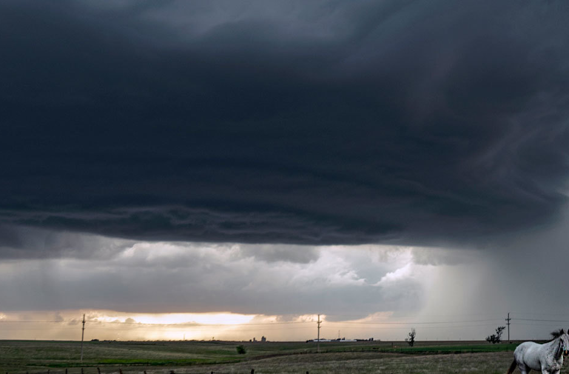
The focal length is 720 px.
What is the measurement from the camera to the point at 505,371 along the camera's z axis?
54614mm

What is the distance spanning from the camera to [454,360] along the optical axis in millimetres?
80360

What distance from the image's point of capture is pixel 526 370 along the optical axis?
31.9 meters

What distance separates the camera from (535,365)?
31.7m
